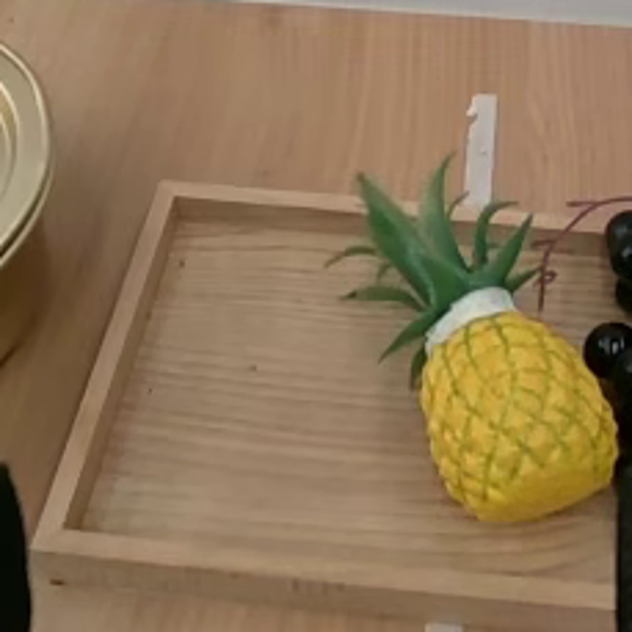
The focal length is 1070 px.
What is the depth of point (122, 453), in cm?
37.6
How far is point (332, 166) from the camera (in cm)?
47.9
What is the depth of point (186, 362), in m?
0.40
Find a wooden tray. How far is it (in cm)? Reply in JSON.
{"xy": [247, 453], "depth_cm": 37.7}
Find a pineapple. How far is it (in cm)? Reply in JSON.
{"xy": [522, 434], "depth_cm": 32.3}
